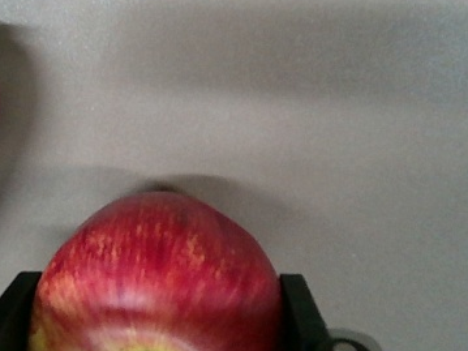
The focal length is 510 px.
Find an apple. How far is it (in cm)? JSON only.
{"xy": [157, 315], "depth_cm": 12.1}
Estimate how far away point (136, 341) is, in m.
0.12
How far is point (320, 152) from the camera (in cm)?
17.4
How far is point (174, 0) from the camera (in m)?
0.17
